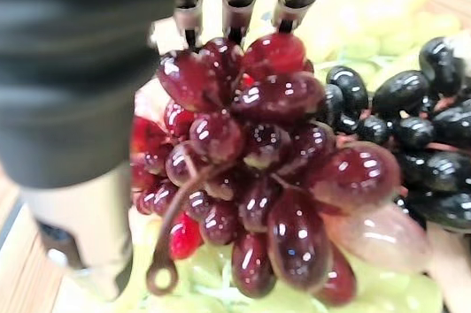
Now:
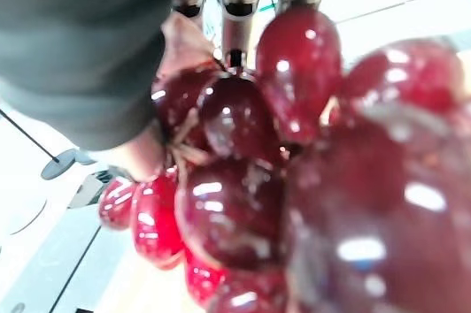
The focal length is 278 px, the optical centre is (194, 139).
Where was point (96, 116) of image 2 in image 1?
moved
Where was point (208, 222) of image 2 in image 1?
moved
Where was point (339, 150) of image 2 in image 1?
moved
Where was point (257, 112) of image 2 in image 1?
moved
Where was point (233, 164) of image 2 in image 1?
moved
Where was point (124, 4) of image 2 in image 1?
on the gripper
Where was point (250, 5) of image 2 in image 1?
on the gripper
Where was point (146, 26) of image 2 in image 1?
on the gripper
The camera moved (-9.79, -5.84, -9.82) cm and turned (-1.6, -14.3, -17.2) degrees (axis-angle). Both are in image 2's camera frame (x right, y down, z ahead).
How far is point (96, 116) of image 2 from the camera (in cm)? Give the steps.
Match in image 1: it moved, so can't triangulate
Depth by eye: about 6.2 cm
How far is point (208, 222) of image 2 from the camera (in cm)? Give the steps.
Match in image 1: it moved, so can't triangulate
Depth by eye: about 7.8 cm
